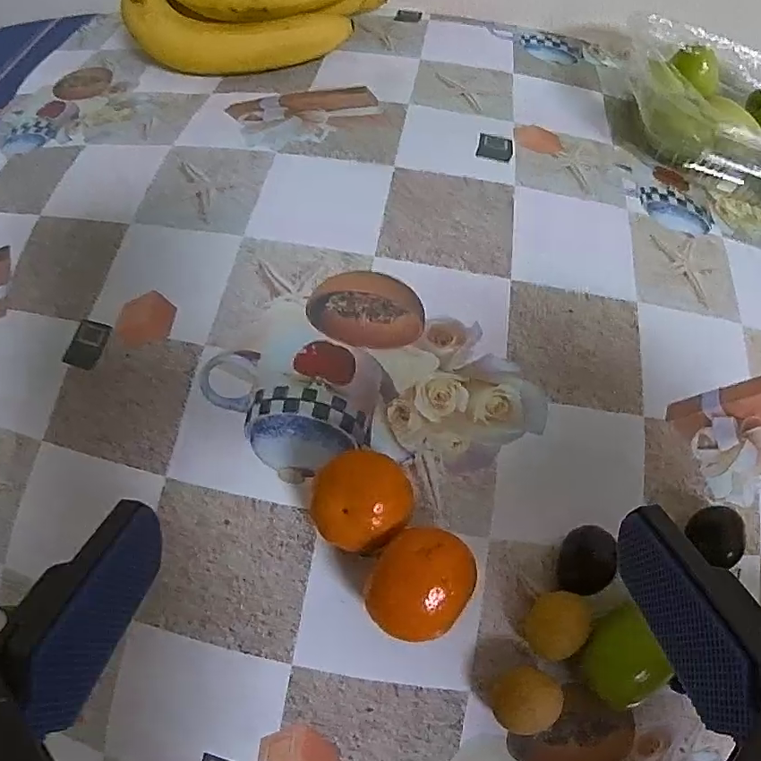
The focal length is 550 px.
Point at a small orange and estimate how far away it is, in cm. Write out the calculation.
Position in the image: (363, 499)
Edge pixels: (317, 530), (400, 467)
Apparent span = sqrt((400 - 317)^2 + (530 - 467)^2) = 104 px
Physical span ≈ 3.7 cm
Depth = focal length * physical span / apparent span = 550 * 3.7 / 104 = 19.6 cm
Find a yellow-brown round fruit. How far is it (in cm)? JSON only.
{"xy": [556, 628], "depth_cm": 17.0}
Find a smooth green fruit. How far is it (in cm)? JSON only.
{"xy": [696, 63], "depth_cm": 31.2}
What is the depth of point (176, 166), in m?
0.291
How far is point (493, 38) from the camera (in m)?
0.373
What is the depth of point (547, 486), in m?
0.215
